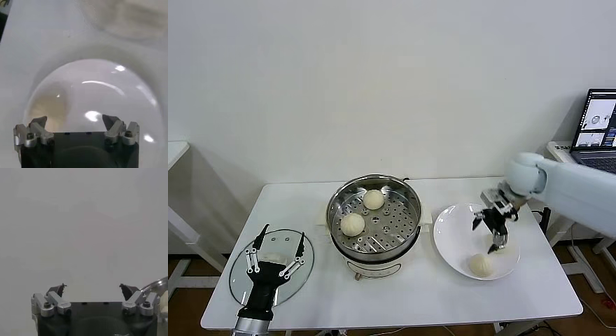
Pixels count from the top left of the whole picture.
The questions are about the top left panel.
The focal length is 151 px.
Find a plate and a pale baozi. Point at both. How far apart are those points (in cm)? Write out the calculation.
Plate: pixel (116, 105), depth ≈ 35.8 cm
Pale baozi: pixel (51, 102), depth ≈ 34.5 cm
Gap in the image plane ≈ 15.2 cm
Depth gap = 35.8 - 34.5 = 1.3 cm
Distance = √(gap in the image plane² + depth gap²) = √(15.2² + 1.3²) = 15.3 cm
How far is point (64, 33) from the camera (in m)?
0.37
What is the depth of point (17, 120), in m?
0.35
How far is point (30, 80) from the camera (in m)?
0.36
